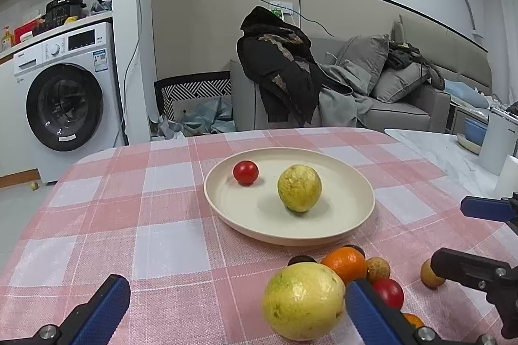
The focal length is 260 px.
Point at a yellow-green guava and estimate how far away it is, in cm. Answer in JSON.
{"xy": [299, 188], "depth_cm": 29.3}
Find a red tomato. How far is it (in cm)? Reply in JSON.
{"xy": [245, 172], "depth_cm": 36.1}
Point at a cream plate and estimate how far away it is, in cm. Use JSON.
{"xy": [349, 216], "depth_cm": 29.6}
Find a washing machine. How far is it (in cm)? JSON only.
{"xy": [70, 107], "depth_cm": 124.5}
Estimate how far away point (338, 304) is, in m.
0.159
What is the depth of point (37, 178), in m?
1.407
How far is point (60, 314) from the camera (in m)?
0.188
